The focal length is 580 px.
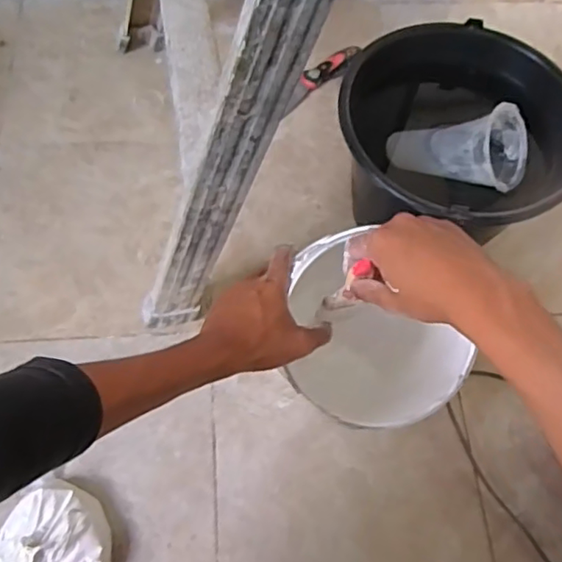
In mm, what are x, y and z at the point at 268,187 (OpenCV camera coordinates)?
(-17, -125, 793)

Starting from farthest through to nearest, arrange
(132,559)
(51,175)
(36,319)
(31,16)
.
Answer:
(31,16), (51,175), (36,319), (132,559)

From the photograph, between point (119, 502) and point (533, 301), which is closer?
point (533, 301)

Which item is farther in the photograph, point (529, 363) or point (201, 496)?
point (201, 496)

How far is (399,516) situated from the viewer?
2.094ft

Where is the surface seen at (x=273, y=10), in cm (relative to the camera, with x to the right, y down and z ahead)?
(-0.5, -17.4, 38.0)

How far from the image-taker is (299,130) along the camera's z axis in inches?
34.37

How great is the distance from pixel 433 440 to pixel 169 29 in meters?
0.54

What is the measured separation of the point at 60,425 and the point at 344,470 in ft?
1.33

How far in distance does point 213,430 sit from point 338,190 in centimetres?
37.4

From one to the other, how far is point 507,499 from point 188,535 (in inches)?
13.80

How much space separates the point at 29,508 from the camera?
0.59 metres

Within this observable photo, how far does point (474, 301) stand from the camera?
15.44 inches

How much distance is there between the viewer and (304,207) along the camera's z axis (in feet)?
2.61

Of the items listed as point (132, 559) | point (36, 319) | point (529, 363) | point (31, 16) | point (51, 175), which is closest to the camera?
point (529, 363)

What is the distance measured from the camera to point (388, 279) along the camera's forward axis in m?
0.44

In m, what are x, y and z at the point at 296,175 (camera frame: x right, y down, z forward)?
(0.021, -0.147, 0.820)

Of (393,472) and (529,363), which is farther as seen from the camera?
(393,472)

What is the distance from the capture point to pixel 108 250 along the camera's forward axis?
748mm

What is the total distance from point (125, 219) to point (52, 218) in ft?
0.31

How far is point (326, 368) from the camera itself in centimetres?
68.3

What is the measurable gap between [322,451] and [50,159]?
1.741 ft

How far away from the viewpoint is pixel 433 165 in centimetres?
67.7
